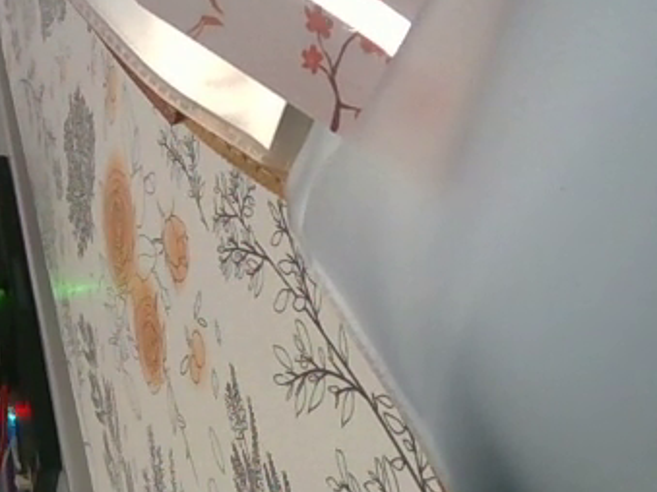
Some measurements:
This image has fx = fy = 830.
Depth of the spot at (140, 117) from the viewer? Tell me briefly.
Its depth is about 220 millimetres.
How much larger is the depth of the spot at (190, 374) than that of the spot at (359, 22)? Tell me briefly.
Roughly 85 millimetres.
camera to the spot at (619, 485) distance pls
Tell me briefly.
Depth: 77 millimetres.
